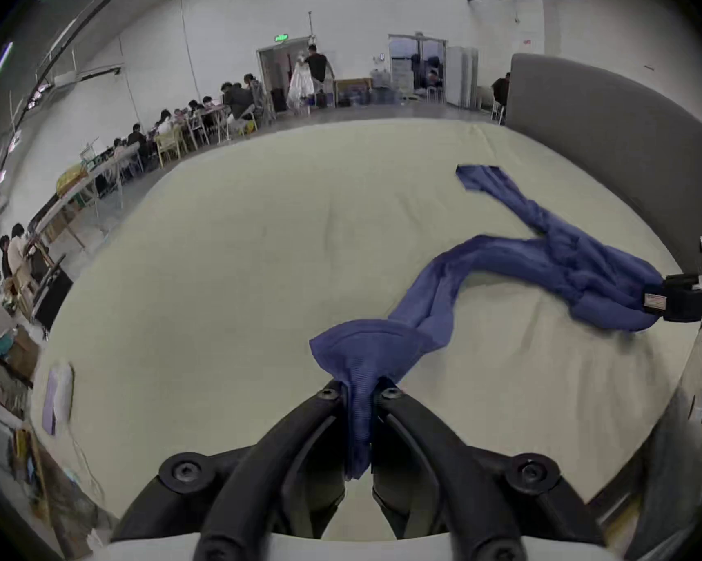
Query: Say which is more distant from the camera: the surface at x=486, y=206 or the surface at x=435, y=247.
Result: I'd go with the surface at x=486, y=206.
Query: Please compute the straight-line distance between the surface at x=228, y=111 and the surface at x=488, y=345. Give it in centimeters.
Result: About 514.8cm, straight-line.
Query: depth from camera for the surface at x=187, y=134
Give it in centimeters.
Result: Approximately 359.0cm.
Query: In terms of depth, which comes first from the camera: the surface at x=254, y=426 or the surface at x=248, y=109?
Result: It's the surface at x=254, y=426.
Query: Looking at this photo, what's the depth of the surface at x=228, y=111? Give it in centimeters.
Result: Roughly 327.4cm from the viewpoint.
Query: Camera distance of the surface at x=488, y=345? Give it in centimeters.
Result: Close to 21.5cm.
